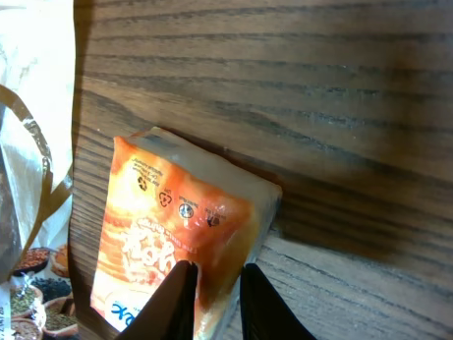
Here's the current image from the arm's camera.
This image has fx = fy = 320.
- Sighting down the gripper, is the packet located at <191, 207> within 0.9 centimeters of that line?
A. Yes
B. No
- B
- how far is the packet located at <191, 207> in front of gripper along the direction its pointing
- 0.7 centimeters
